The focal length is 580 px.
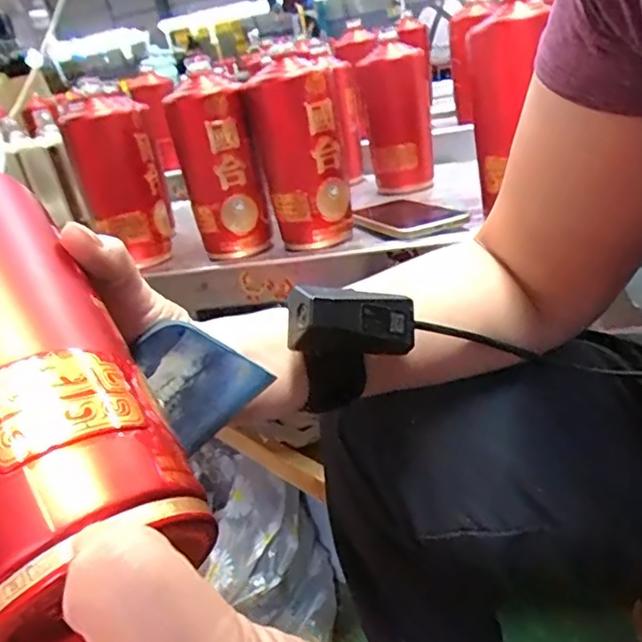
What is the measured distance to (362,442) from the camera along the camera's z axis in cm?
39.2

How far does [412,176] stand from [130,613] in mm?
704

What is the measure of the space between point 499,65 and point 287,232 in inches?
10.02

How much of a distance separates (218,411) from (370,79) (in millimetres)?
588

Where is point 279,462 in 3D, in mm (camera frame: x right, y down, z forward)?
(-45, 156, 645)

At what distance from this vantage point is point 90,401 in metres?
0.17

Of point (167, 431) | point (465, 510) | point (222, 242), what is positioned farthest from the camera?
point (222, 242)

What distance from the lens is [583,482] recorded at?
36.5cm

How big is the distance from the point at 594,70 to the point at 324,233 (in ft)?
1.13

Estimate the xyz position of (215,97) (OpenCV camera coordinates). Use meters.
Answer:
(-0.103, -0.216, 0.567)

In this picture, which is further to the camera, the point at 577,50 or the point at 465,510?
the point at 465,510

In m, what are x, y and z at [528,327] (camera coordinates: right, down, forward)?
(0.130, 0.004, 0.365)

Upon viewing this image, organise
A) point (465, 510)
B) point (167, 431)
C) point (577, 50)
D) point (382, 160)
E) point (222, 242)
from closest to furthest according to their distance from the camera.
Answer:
point (167, 431) < point (577, 50) < point (465, 510) < point (222, 242) < point (382, 160)

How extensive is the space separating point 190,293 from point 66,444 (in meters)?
0.42

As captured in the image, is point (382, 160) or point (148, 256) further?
point (382, 160)

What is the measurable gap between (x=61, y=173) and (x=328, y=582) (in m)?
0.78

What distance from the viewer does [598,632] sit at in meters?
0.80

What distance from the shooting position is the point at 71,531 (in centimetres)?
14.5

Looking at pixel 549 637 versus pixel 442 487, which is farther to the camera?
pixel 549 637

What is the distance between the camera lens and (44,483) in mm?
151

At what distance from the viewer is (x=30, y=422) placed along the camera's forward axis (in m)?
0.16

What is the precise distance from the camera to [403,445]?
0.38 metres

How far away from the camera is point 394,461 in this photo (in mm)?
385
